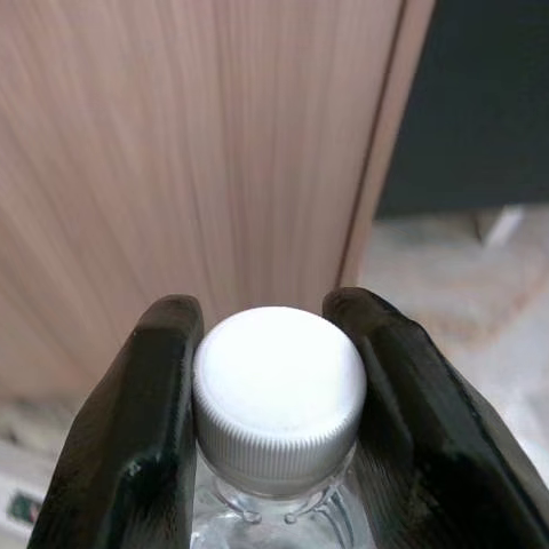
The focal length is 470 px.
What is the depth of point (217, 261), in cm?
47.0
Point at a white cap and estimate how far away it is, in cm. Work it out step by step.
Location: (279, 374)
Edges: (279, 307), (279, 495)
Span in the image = 495 - 307 = 188 px
Physical span ~ 3.1 cm
Depth = focal length * physical span / span in the image = 470 * 3.1 / 188 = 7.8 cm
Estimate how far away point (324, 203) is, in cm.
41.3
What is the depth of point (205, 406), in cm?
7.2
